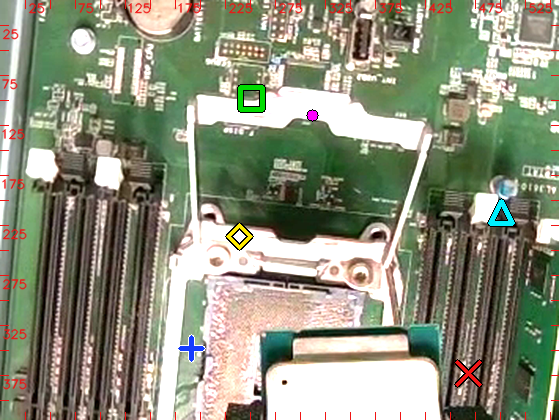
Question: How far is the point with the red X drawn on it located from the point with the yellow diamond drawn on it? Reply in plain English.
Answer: My estimate is 3.5 inches.

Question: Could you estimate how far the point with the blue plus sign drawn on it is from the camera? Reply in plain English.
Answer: 8.3 inches.

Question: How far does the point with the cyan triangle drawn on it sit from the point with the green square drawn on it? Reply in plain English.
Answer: Approximately 3.4 inches.

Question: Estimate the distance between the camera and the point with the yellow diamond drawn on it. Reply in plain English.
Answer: About 7.7 inches from the camera.

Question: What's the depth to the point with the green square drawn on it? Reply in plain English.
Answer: Around 7.9 inches.

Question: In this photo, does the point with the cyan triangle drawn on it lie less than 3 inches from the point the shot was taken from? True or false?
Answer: false

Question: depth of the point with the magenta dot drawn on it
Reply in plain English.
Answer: Maybe 7.6 inches.

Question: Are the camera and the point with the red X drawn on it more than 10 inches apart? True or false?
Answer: false

